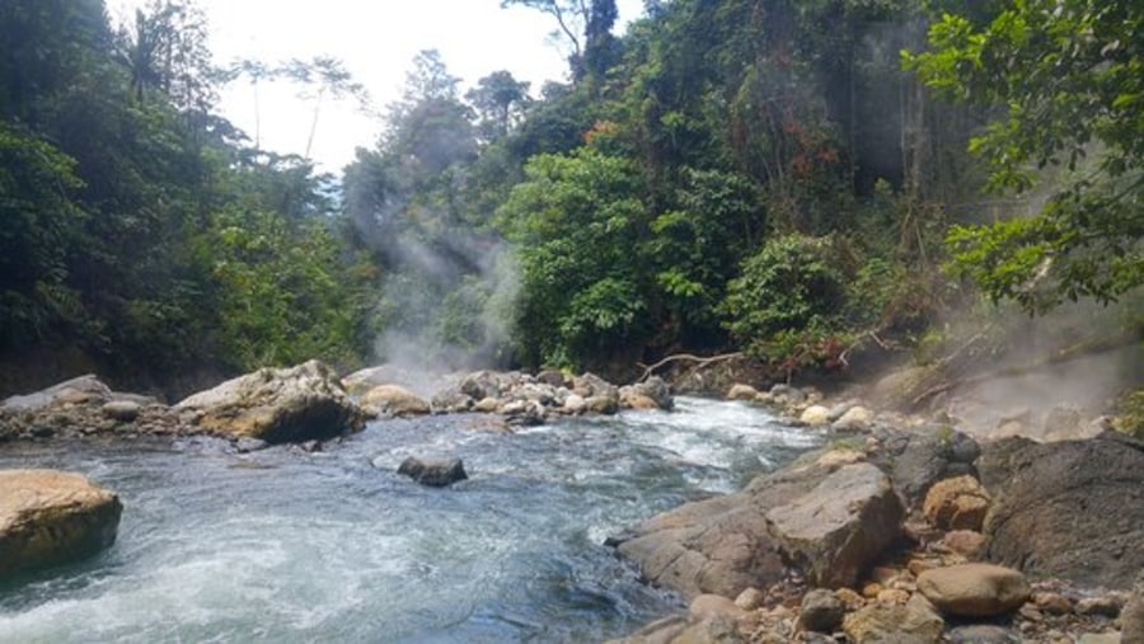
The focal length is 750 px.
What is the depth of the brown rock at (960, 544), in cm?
525.0
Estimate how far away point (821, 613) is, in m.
4.28
